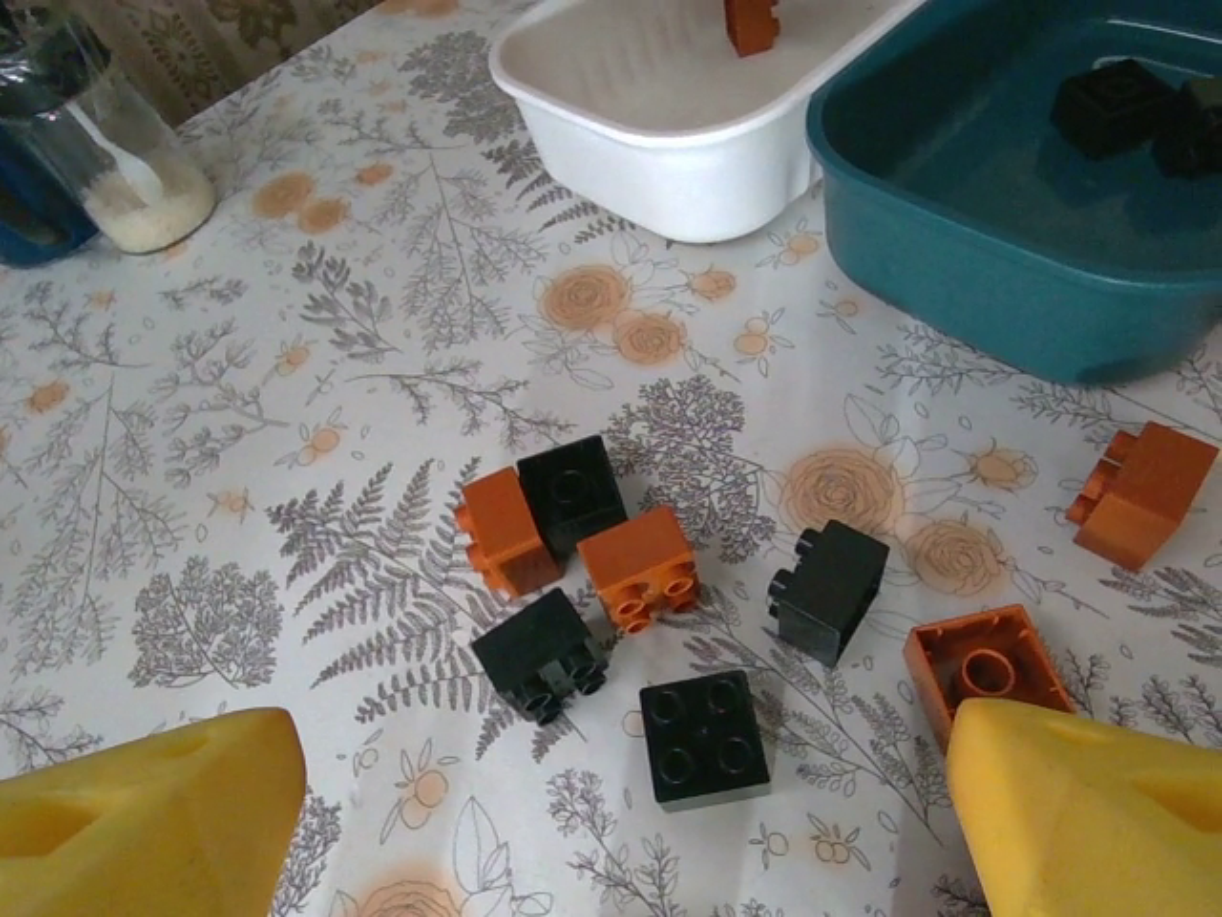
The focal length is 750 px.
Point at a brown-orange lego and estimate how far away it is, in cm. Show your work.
Position in the image: (1131, 507)
Opposite edges: (1100, 555), (1176, 432)
Size in the image = √((1176 − 1100)² + (555 − 432)²) = 145 px
Physical size ≈ 4.2 cm
Depth = focal length × physical size / size in the image = 750 × 4.2 / 145 = 21.7 cm
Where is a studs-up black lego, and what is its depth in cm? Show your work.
Position in the image: (701, 730)
Opposite edges: (691, 678), (715, 802)
Size in the image = √((715 − 691)² + (802 − 678)²) = 126 px
Physical size ≈ 3.3 cm
Depth = focal length × physical size / size in the image = 750 × 3.3 / 126 = 19.6 cm
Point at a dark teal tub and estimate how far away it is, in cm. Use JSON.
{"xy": [1072, 266], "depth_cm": 21.3}
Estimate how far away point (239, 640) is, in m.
0.27
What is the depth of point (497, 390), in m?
0.32
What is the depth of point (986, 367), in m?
0.28
